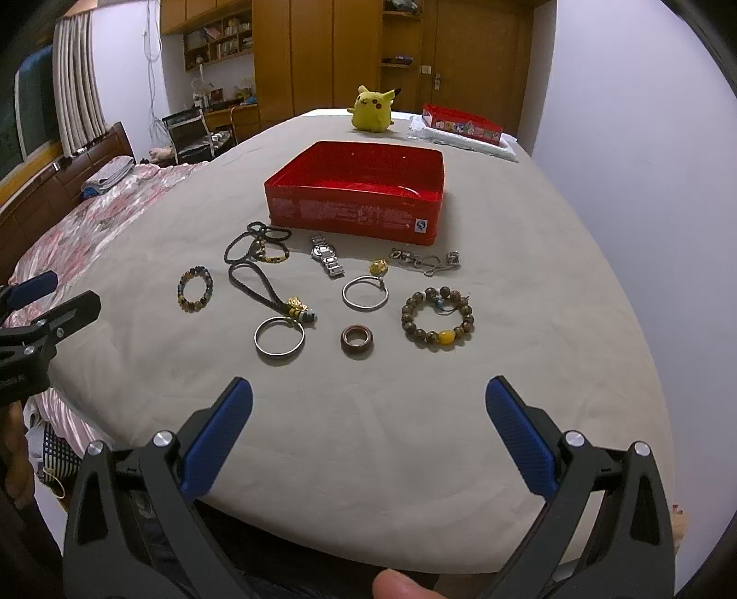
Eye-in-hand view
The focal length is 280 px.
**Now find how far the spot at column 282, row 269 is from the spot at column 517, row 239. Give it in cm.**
It's about 35.2 cm.

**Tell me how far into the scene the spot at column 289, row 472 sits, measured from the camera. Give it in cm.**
Roughly 17.7 cm.

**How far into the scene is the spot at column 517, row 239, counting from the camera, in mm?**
Maybe 398 mm.

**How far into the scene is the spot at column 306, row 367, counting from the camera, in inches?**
The camera is 9.4 in from the spot at column 306, row 367.

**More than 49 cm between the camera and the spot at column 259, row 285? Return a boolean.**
False

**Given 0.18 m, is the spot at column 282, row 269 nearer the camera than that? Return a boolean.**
False

